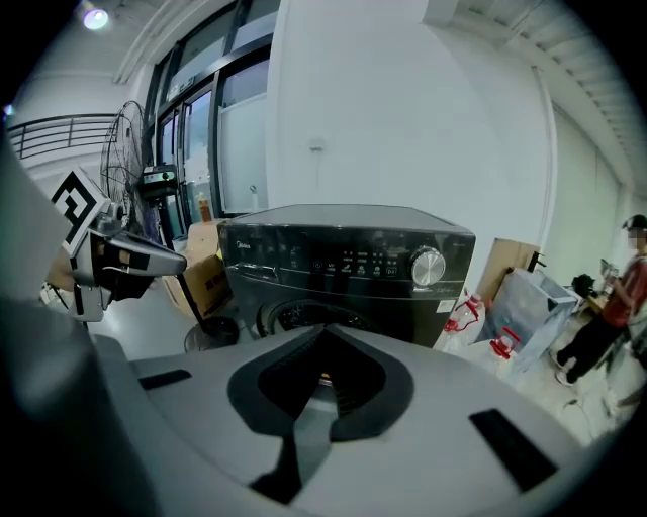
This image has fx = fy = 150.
So how far away from us is the spot at column 404, row 184 in this picture? -> About 32.1 inches
the camera and the spot at column 411, row 185 less than 50 inches apart? Return a boolean. -> True
Please give distance of the spot at column 411, row 185 from the spot at column 404, row 184. -> About 1.8 inches
Which has the lower depth value, the spot at column 252, row 307 or the spot at column 281, row 280? -> The spot at column 281, row 280
